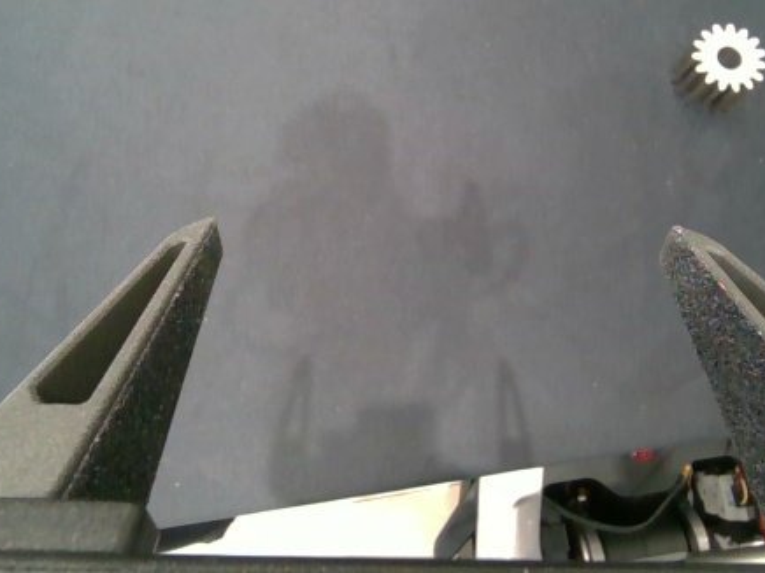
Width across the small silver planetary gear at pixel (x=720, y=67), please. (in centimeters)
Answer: 4.1 cm.
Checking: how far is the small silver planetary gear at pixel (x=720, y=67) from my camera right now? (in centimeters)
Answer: 31.9 cm.
